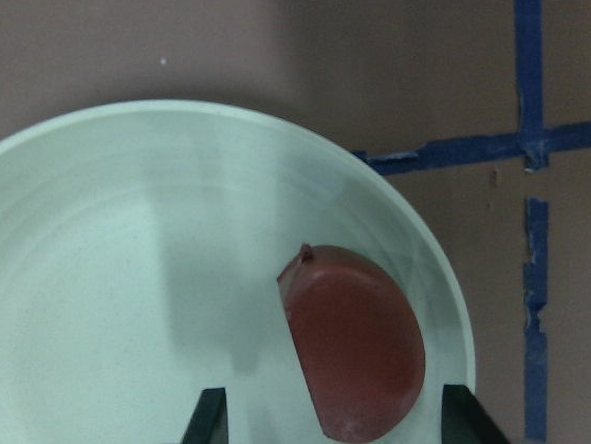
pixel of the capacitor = Capacitor not visible.
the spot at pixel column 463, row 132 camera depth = 17.6cm.
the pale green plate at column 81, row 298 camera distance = 17.2cm.
